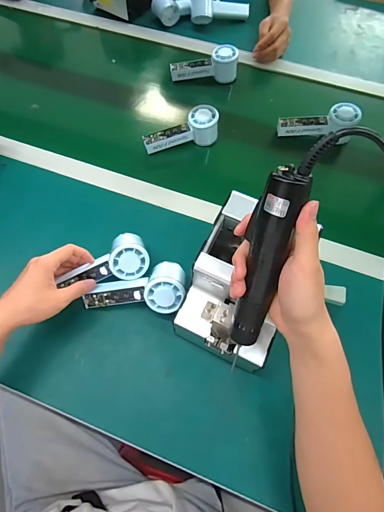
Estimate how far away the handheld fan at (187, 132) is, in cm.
65.4
